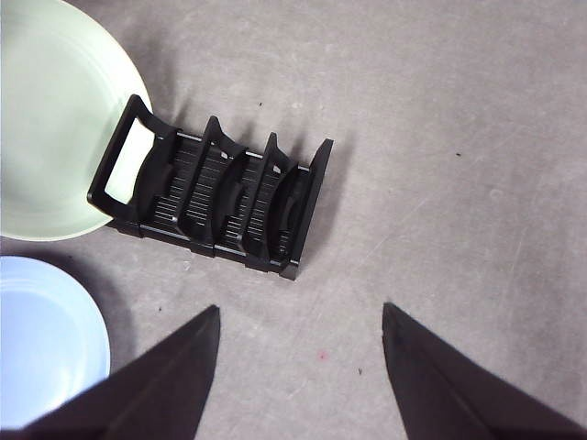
Q1. How far is the spot at 271,311 from me, looking through this camera (cm)? Return JSON.
A1. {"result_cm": 39.6}

Q2. How far is the spot at 78,304 from me, looking through this camera (cm)? Return JSON.
A2. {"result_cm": 37.1}

Q3. How far is the spot at 322,341 from me, looking through this camera (cm)? Return JSON.
A3. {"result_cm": 39.0}

Q4. How far is the spot at 179,249 from me, looking through this camera (cm)? Return JSON.
A4. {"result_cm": 40.7}

Q5. How far is the spot at 128,378 from me, looking through this camera (cm)? Return JSON.
A5. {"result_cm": 8.1}

Q6. How far is the spot at 406,91 from me, looking through this camera (cm)? Return JSON.
A6. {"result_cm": 47.3}

